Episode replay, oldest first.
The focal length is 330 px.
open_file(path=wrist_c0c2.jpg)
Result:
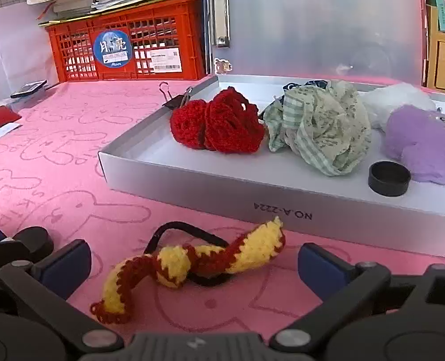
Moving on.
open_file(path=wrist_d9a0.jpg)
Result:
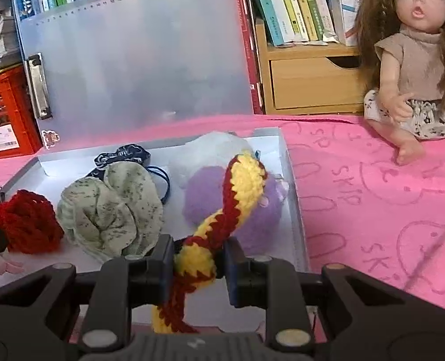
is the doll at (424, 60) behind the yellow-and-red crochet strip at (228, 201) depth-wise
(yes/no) Yes.
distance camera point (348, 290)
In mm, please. ~77 mm.
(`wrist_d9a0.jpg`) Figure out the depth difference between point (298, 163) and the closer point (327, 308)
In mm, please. ~246 mm.
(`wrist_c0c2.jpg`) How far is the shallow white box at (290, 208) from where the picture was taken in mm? ~192 mm.
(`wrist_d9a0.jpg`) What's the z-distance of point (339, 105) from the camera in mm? ~427 mm.
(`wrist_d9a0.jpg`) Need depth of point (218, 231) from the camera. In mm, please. ~131 mm.
